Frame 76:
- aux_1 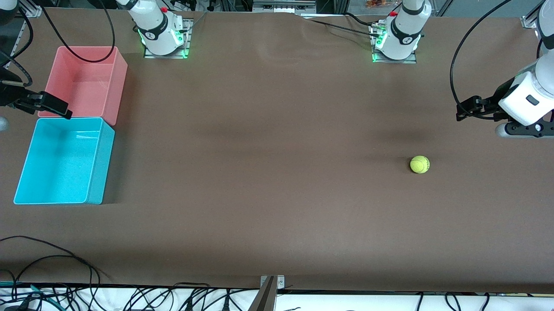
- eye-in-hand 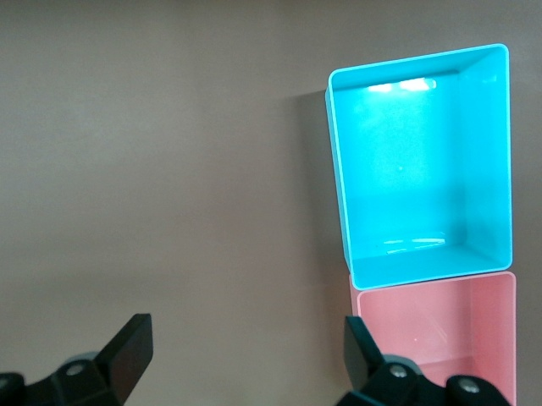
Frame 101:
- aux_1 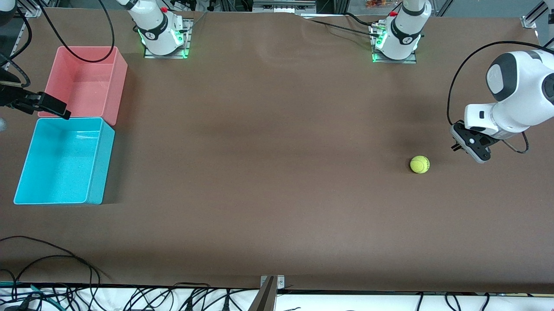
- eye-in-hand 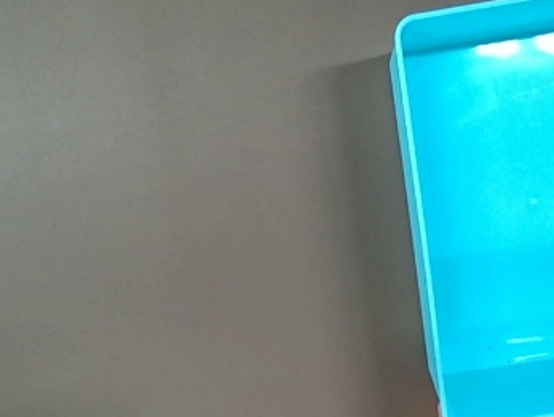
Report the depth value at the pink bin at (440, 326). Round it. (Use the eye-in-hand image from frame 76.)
about 0.59 m
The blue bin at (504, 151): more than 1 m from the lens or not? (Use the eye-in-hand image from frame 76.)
no
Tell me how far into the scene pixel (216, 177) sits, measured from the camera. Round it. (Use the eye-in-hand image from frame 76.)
about 0.55 m
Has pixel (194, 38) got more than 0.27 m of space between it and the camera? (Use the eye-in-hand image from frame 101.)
yes
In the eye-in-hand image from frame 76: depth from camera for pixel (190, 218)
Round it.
about 0.56 m
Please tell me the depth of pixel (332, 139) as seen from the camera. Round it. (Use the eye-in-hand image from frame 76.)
about 0.50 m
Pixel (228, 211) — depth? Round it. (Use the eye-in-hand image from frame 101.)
about 0.55 m
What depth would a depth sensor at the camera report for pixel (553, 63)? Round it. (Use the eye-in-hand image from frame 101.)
about 0.53 m
